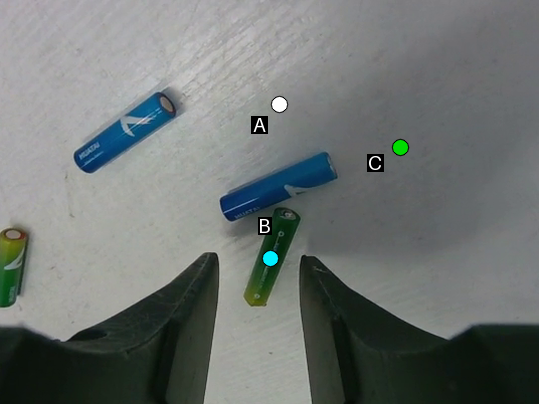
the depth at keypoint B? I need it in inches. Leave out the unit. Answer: 5.9
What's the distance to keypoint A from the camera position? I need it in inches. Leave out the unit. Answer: 5.3
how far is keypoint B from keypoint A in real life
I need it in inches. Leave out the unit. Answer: 2.3
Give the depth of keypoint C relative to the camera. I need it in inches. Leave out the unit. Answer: 5.3
